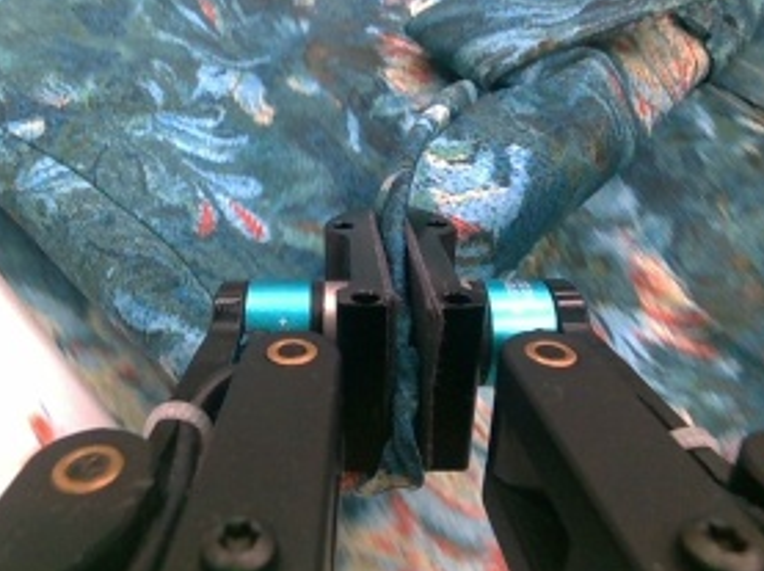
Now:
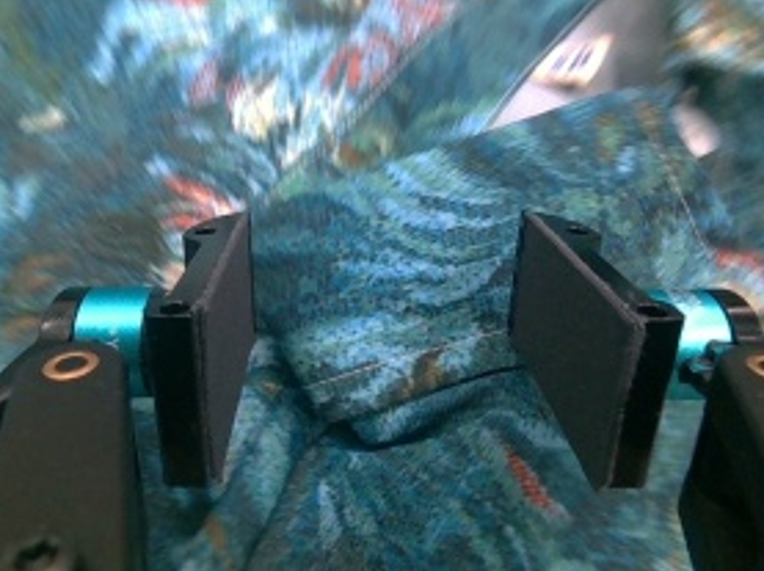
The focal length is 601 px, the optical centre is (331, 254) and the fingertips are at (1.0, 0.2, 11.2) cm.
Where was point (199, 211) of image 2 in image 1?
[399, 48]
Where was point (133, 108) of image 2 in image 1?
[353, 4]
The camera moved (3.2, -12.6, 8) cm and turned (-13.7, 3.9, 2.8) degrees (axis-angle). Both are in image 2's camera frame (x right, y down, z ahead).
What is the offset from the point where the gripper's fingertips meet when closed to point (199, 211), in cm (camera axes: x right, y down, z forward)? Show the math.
Same point in image 1: (399, 48)
Lens distortion: small
Without the rotation = (399, 48) rotated by (13.7, -3.9, -2.8) degrees = (348, -132)
Disparity in y = -132 - 211 = -343 px
Pixels from centre = -132 - 254 = -386 px
Depth = (focal length × move down - pixels from centre × move ahead) / disparity = (601 × (-12.6) - (-386) × 8) / (-343) = (-7572.6 - (-3088)) / (-343) = -4484.6 / (-343) = 13.1 cm
Right of the camera = (x - centre x) × depth / focal length = (199 - 331) × 13.1 / 601 = -2.9 cm
Down from the camera = (y - centre y) × depth / focal length = (211 - 254) × 13.1 / 601 = -0.9 cm
From the fingertips = (right, down, depth) - fingertips = (-2.9, -0.9, 13.1) - (1.0, 0.2, 11.2) = (-3.9, -1.1, 1.9) cm
Would closing now pinch that exact spot? no
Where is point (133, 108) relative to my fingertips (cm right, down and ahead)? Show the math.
Same point in image 1: (353, 4)
Lens distortion: small
Without the rotation = (353, 4) rotated by (13.7, -3.9, -2.8) degrees = (294, -187)
Disparity in y = -187 - 108 = -295 px
Pixels from centre = -187 - 254 = -441 px
Depth = (focal length × move down - pixels from centre × move ahead) / disparity = (601 × (-12.6) - (-441) × 8) / (-295) = (-7572.6 - (-3528)) / (-295) = -4044.6 / (-295) = 13.7 cm
Right of the camera = (x - centre x) × depth / focal length = (133 - 331) × 13.7 / 601 = -4.5 cm
Down from the camera = (y - centre y) × depth / focal length = (108 - 254) × 13.7 / 601 = -3.3 cm
From the fingertips = (right, down, depth) - fingertips = (-4.5, -3.3, 13.7) - (1.0, 0.2, 11.2) = (-5.5, -3.5, 2.5) cm
Would closing now pinch that exact spot? no
